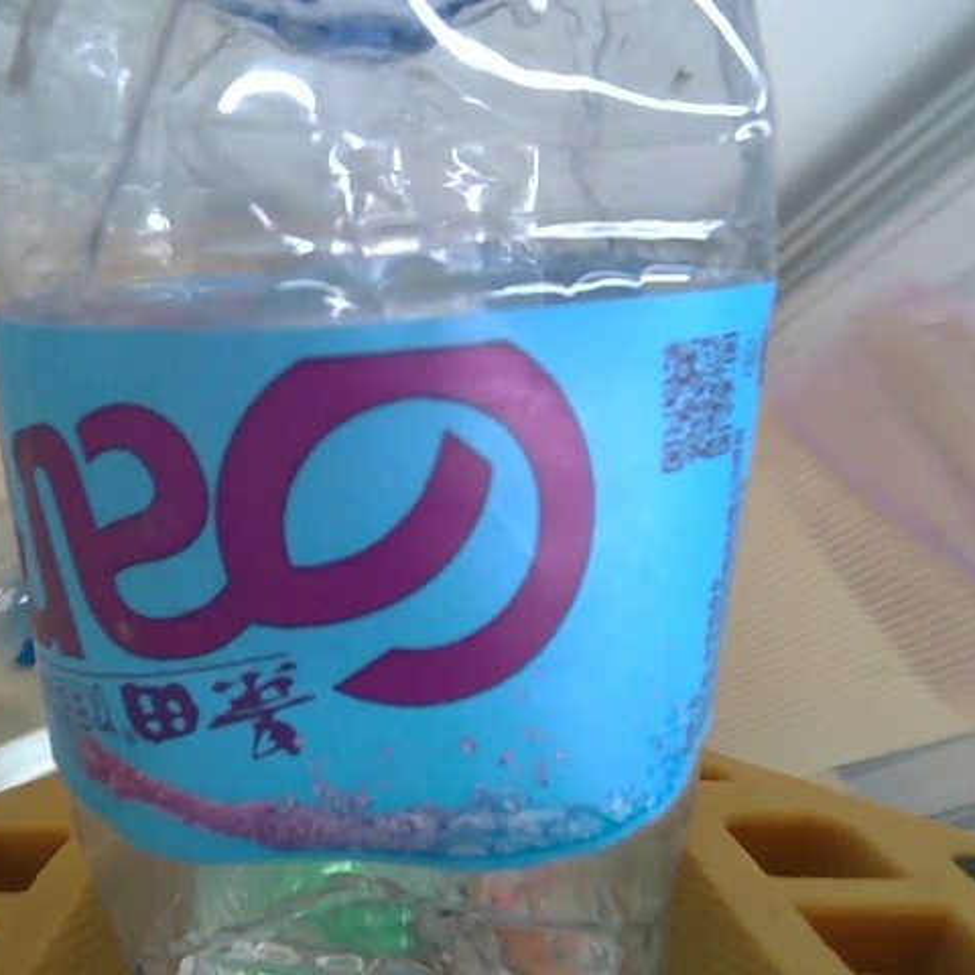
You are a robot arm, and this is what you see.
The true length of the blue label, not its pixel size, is 5 cm.
